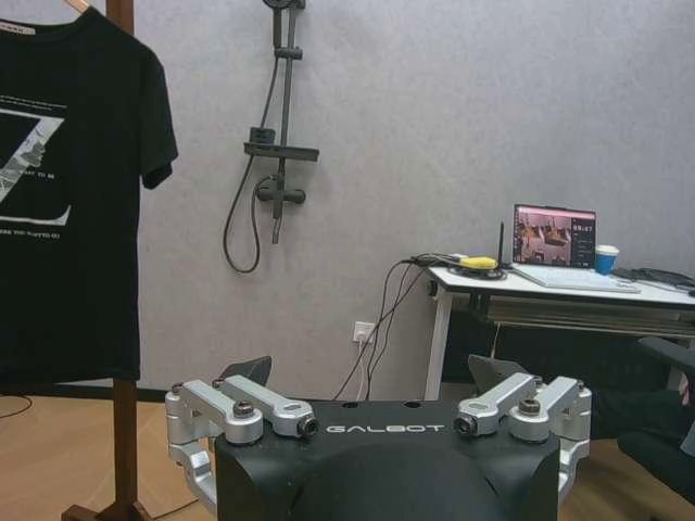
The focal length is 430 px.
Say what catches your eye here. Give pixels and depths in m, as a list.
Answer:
- shower rail [277,130]: 1.677 m

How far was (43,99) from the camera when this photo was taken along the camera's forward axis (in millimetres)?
720

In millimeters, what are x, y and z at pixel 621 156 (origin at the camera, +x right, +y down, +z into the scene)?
(1139, -458, 1776)

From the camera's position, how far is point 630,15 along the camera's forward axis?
167.4 cm

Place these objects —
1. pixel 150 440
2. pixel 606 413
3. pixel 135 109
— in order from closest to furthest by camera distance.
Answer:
pixel 135 109
pixel 606 413
pixel 150 440

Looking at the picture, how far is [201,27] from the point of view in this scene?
1.596 meters

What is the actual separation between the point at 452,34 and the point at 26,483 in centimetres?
214.6

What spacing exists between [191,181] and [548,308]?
1.398 meters

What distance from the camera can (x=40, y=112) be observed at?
2.367 ft

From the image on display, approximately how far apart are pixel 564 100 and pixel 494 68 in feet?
1.038

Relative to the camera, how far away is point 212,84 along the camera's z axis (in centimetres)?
163.5

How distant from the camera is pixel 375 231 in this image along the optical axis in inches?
69.87

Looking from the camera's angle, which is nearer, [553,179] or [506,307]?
[506,307]

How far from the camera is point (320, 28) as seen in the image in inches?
63.89

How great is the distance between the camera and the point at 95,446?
153.7 cm

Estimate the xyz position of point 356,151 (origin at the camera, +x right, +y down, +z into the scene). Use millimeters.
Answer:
(31, -459, 1712)

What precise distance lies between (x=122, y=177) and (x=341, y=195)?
1.016 metres

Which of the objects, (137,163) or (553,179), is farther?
(553,179)
